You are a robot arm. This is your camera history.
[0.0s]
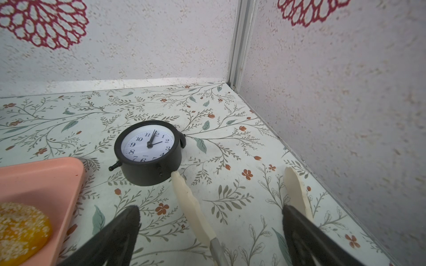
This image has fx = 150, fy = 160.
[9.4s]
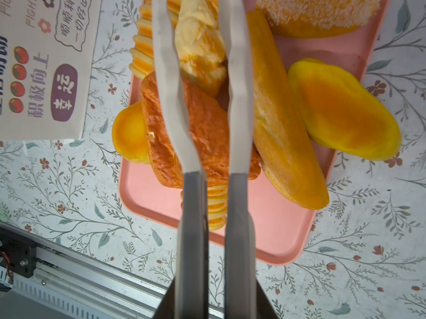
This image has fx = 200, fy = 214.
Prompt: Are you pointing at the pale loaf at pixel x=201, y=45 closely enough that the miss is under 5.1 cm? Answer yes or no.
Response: No

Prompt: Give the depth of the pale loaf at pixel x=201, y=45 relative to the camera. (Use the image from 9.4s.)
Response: 19.0 cm

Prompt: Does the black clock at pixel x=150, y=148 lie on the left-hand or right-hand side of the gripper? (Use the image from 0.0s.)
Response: Left

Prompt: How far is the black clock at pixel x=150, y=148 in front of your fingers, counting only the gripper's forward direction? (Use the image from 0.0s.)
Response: 12.0 cm

